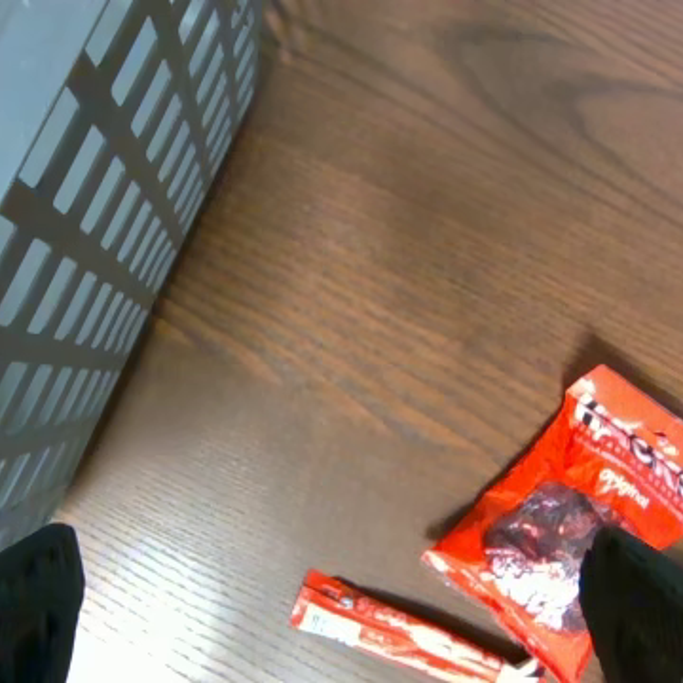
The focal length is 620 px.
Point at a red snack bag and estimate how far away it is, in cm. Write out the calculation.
Location: (619, 467)
Edges: (499, 619), (675, 417)
Size in pixels = sqrt((675 - 499)**2 + (619 - 417)**2) = 268 px
True size ~ 15.4 cm
Depth = focal length * true size / size in pixels = 620 * 15.4 / 268 = 35.6 cm
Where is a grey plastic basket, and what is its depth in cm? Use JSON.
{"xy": [12, 133], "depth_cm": 12.1}
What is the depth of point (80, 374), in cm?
26.2
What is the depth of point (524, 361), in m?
0.385
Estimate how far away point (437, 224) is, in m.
0.394
